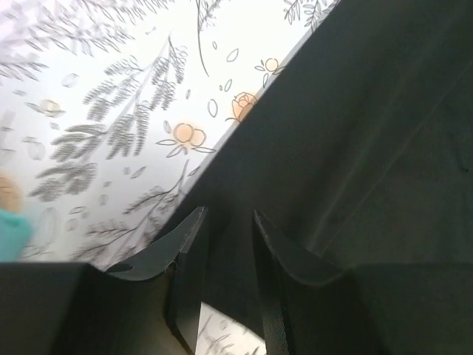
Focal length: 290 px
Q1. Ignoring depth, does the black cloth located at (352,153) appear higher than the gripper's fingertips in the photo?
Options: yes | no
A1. yes

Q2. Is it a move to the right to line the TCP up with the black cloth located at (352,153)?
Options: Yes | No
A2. Yes

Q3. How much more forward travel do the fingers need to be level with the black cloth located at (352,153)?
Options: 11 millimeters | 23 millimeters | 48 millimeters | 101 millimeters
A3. 48 millimeters

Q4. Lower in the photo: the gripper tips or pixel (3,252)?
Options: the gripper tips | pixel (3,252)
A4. pixel (3,252)

